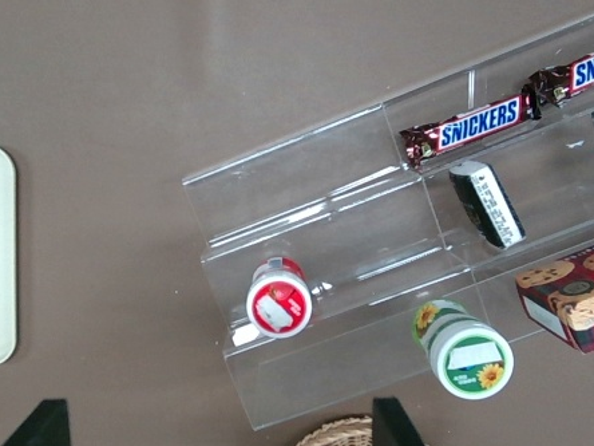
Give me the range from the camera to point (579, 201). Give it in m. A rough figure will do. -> approximately 0.58 m
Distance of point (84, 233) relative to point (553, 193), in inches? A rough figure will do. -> approximately 20 in
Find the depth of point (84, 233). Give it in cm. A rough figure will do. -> approximately 58 cm
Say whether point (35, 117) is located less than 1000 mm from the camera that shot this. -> yep
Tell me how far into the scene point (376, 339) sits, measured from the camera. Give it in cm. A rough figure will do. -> approximately 53 cm
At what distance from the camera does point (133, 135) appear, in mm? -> approximately 564 mm
